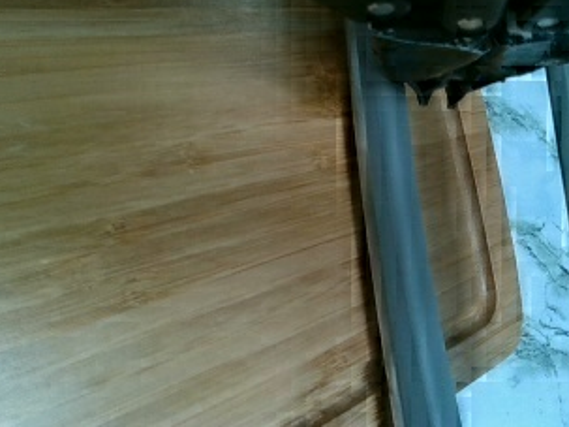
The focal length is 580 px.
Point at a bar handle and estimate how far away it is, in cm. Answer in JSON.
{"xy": [399, 258], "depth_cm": 17.1}
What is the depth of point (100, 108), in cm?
14.0
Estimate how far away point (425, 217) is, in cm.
20.2
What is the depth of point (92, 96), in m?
0.140
